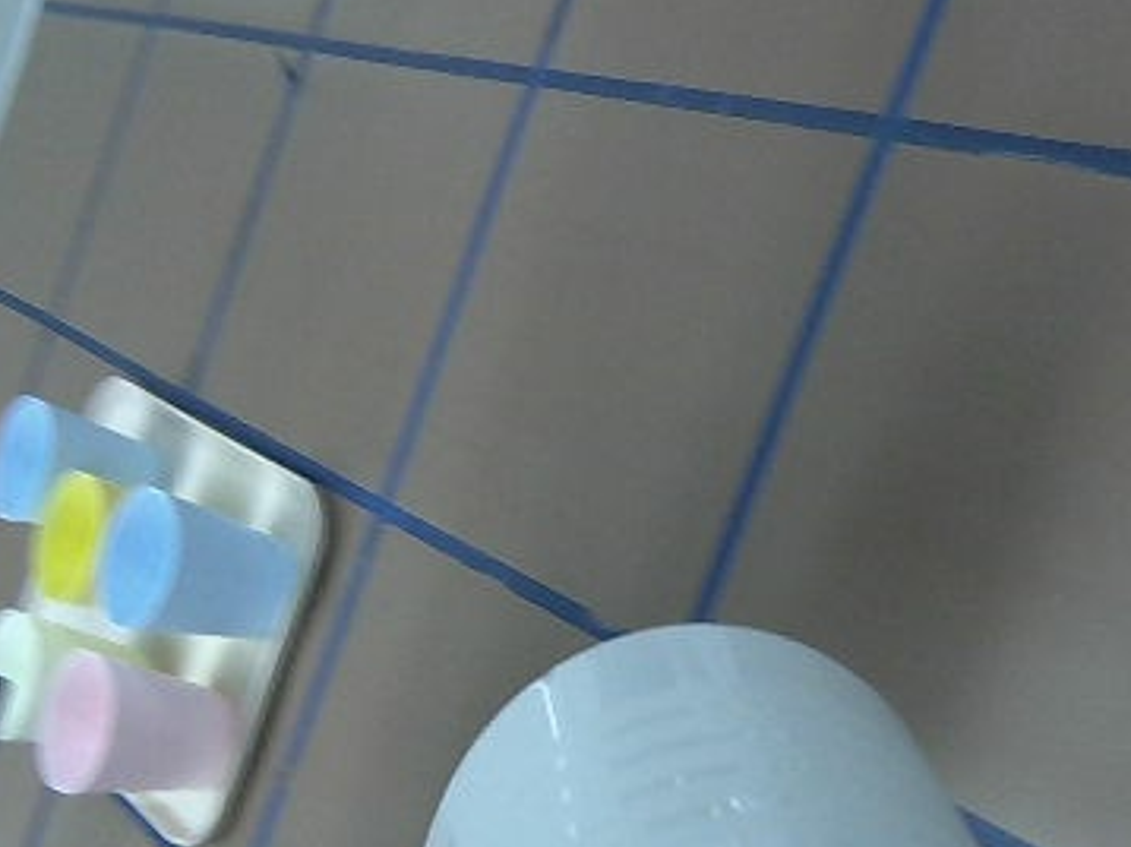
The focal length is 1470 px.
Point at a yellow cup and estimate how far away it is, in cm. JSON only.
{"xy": [77, 507], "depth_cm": 84.4}
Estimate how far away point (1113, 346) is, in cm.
51.3
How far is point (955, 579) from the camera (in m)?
0.537
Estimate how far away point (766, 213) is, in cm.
63.8
